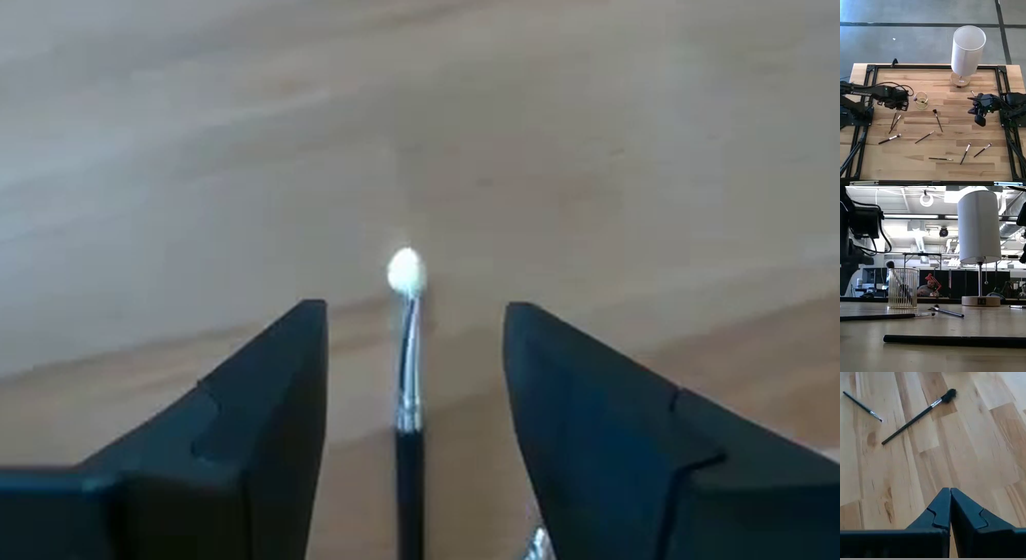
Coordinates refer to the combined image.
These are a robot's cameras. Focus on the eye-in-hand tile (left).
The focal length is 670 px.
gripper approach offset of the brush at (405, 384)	1.0 inches
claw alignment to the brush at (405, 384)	left 0.1 inches and down 1.0 inches
